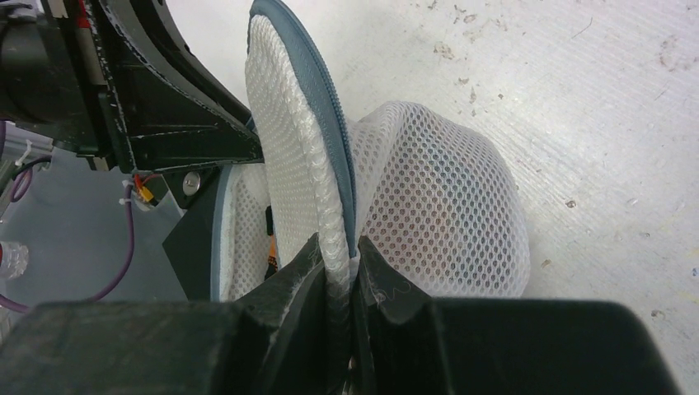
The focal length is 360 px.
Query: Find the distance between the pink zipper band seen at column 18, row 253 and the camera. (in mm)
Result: Pink zipper band not found
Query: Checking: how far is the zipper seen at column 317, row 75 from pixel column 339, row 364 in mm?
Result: About 89mm
